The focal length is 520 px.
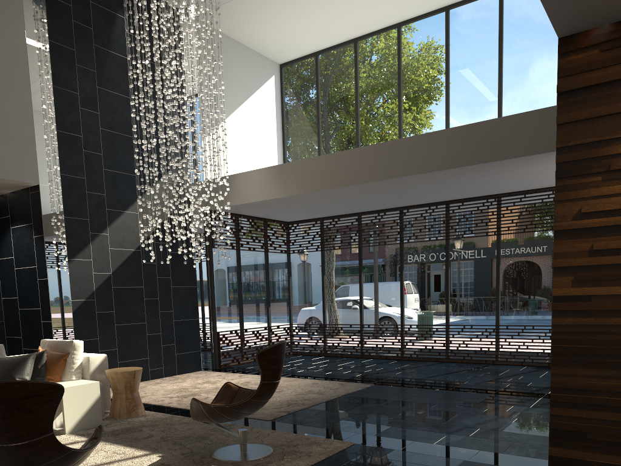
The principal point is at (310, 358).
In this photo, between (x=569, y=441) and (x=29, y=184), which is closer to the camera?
(x=569, y=441)

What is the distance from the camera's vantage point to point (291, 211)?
31.4ft

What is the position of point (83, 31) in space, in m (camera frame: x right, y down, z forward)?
(-3.10, -4.48, 7.16)

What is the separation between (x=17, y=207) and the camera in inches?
280

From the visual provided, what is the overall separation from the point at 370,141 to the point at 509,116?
3.94 m

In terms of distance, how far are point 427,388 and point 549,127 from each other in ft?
11.1

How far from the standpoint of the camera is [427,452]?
416 centimetres

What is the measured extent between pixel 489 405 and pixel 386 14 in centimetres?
709

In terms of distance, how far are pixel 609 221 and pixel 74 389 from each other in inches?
185

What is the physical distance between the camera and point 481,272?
8.85 meters

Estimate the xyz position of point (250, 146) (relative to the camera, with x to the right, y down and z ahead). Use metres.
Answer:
(-1.14, -4.06, 10.01)

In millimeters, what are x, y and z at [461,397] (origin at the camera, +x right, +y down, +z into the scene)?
(1805, 460, 6264)

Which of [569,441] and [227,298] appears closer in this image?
[569,441]

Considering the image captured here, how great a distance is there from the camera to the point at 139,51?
733 centimetres

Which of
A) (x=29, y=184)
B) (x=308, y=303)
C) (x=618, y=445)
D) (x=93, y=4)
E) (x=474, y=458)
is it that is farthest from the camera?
(x=308, y=303)

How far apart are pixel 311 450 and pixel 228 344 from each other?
18.4 ft

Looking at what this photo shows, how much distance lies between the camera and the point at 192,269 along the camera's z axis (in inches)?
352

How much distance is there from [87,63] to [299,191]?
337 cm

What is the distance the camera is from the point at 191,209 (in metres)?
6.90

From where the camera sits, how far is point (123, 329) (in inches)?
310

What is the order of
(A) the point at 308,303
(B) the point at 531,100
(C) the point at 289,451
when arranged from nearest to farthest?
(C) the point at 289,451, (B) the point at 531,100, (A) the point at 308,303

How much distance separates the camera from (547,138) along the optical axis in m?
5.98

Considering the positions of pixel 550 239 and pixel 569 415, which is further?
pixel 550 239
